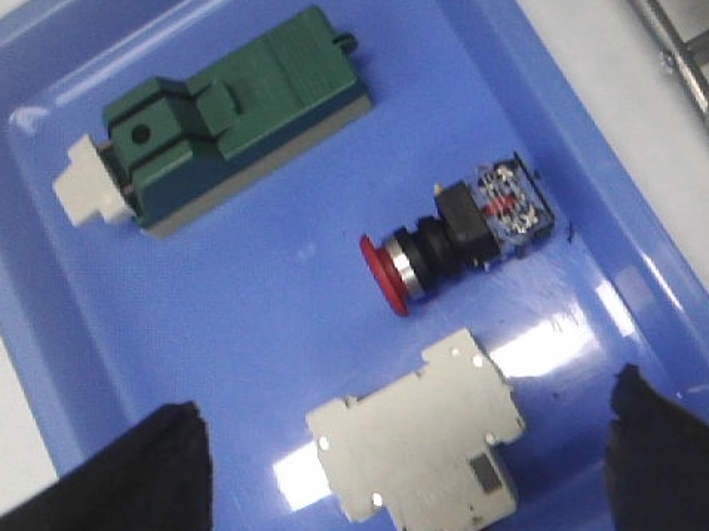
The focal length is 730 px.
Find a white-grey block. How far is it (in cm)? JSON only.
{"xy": [414, 462], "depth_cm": 27.2}
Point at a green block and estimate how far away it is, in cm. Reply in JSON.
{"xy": [230, 111], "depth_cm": 31.4}
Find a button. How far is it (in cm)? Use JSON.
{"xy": [459, 239], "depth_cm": 29.0}
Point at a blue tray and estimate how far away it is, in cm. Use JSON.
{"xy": [21, 163], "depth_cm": 36.4}
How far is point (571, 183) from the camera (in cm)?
29.9
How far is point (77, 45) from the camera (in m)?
0.356
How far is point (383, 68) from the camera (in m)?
0.339
